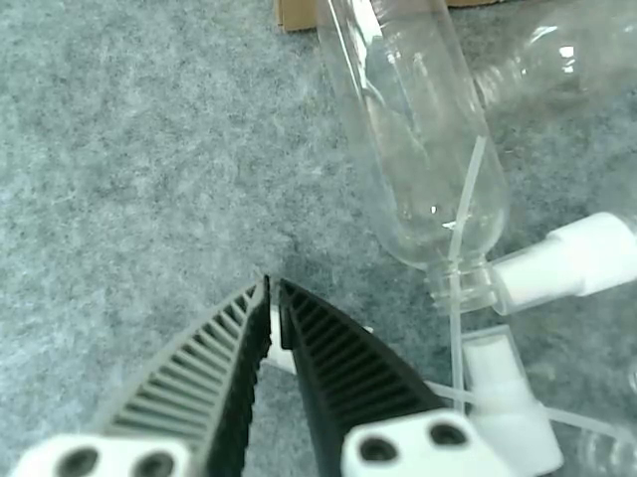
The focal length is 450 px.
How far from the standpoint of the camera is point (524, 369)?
137mm

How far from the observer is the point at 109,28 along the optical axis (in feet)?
0.595

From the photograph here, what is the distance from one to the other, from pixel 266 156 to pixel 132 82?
2.41 inches

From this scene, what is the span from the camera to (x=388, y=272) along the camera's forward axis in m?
0.154

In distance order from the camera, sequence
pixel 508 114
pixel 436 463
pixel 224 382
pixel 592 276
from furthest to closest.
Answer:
pixel 508 114 > pixel 592 276 > pixel 224 382 > pixel 436 463

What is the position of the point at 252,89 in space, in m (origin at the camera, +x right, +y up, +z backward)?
(-0.025, 0.060, -0.174)

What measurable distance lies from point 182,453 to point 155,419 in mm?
17

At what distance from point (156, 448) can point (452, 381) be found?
0.333ft

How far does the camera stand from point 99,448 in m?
0.072

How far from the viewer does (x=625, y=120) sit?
153 mm

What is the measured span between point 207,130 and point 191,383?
0.350 ft

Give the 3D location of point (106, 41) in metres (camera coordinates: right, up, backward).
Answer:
(-0.084, 0.081, -0.180)

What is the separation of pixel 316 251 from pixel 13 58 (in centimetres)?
15.0

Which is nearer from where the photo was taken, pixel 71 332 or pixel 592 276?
pixel 592 276

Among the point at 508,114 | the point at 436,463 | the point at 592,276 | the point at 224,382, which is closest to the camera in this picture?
the point at 436,463

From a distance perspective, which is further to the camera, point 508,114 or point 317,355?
point 508,114

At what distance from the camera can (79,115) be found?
0.175 metres

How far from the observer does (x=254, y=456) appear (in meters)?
0.143

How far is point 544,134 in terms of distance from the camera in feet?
0.502

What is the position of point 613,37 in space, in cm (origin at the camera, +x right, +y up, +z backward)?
(10.4, 7.2, -15.6)

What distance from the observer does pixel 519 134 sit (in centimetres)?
15.3

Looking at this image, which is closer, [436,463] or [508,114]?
[436,463]

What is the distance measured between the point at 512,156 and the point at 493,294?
0.050 metres
